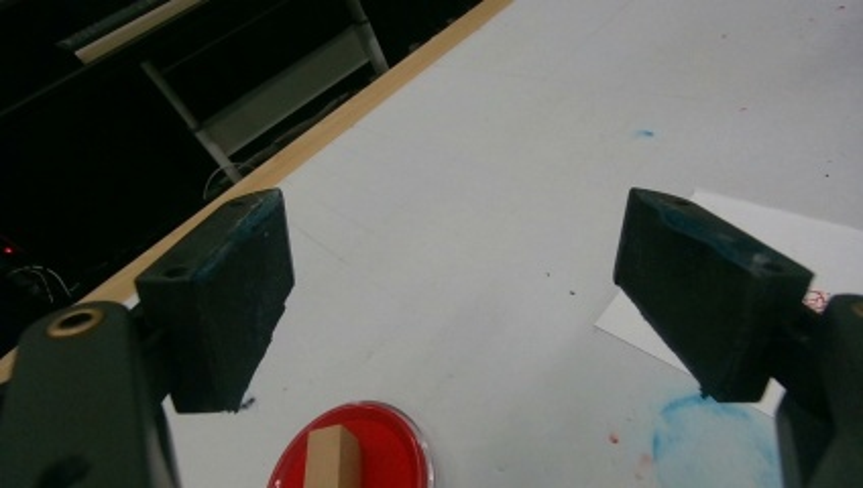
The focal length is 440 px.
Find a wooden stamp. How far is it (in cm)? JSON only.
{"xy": [334, 460], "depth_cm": 17.3}
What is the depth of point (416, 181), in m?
0.35
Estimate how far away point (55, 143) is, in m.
1.42
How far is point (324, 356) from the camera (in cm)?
25.8
